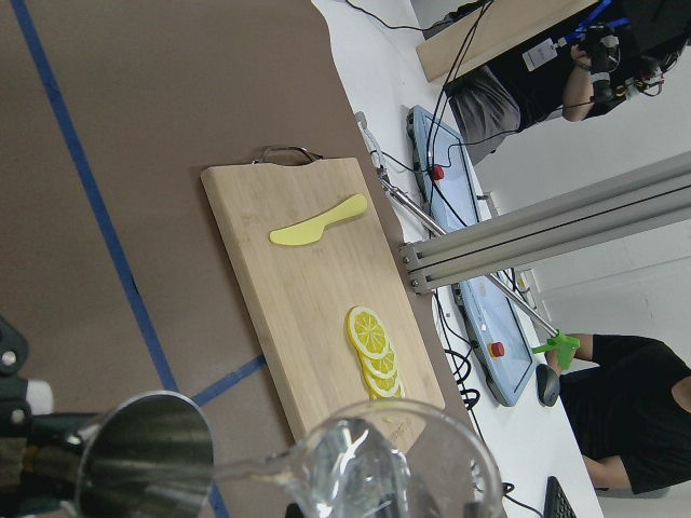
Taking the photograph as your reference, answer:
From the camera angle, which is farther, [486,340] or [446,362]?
[486,340]

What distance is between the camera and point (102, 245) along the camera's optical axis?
0.35m

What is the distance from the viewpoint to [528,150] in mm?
2390

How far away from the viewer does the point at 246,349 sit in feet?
1.39

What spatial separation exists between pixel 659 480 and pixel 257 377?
1558 millimetres

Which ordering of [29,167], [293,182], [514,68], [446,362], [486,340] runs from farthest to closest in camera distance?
[514,68] → [486,340] → [446,362] → [293,182] → [29,167]

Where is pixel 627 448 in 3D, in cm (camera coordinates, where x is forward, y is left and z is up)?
(152.6, -86.2, -58.7)

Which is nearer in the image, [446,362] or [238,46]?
[238,46]

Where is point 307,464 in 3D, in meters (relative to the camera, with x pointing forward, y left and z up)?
(0.122, 0.010, -0.051)

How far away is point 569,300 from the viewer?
2471 mm

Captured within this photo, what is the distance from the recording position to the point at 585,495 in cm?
127.2

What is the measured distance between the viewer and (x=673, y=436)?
58.27 inches

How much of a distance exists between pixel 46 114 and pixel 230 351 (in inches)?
8.61

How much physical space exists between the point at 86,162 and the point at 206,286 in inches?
5.03

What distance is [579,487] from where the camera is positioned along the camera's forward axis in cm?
125.0

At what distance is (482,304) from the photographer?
1.02 metres

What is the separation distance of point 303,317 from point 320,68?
351mm

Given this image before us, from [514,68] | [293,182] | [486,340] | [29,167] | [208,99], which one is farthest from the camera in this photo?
[514,68]

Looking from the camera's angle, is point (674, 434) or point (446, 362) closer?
point (446, 362)

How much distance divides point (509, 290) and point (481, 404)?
251 millimetres

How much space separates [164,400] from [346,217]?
0.41m

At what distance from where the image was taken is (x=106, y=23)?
1.331 feet

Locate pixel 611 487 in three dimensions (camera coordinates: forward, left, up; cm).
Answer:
(150.3, -80.0, -69.6)
